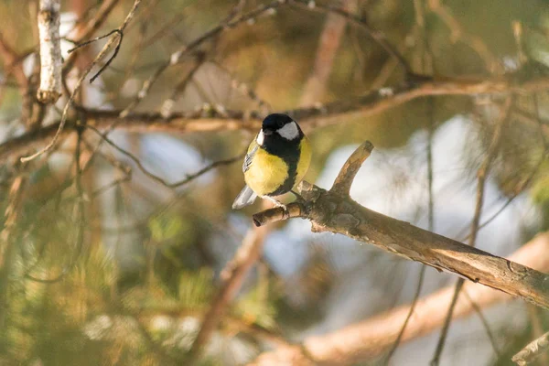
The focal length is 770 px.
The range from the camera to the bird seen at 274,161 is 64.2 cm.
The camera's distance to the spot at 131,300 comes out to 91.1 cm.
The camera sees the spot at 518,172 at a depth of 76.3 cm.
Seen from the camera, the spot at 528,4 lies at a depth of 61.8 cm.
